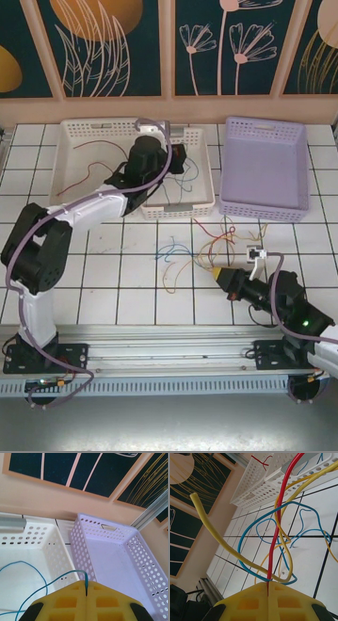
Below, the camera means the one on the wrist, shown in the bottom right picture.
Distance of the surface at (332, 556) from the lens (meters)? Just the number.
0.181
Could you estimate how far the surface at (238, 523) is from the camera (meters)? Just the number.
0.617
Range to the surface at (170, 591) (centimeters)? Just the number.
40.1
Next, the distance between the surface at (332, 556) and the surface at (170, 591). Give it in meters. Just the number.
0.423
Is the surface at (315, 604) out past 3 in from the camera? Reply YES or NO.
NO
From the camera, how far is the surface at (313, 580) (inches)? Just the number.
7.4
